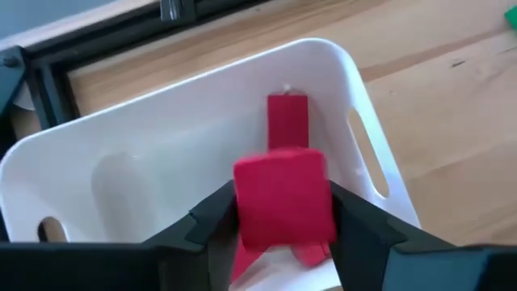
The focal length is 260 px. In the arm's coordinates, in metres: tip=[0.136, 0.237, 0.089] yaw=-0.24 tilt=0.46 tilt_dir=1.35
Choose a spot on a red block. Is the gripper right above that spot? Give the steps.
Red block: pixel (283, 186)
Spot straight below the gripper: (284, 193)
Error right in the image ≈ -0.003 m
Error up in the image ≈ 0.004 m
Image right, in the arm's axes = (cos(yaw), sin(yaw)) = (cos(-0.24), sin(-0.24)) = (0.971, -0.238)
Image up, in the arm's axes = (-sin(yaw), cos(yaw)) = (0.238, 0.971)
Move = error right * image right + error up * image up = -0.003 * (0.971, -0.238) + 0.004 * (0.238, 0.971) = (-0.002, 0.005) m
Goal = tip + move = (0.136, 0.237) + (-0.002, 0.005) = (0.134, 0.242) m
Length of the move = sqrt((-0.002)^2 + 0.005^2) = 0.005 m
Lined up (within 0.02 m)? 0.005 < 0.02, so yes
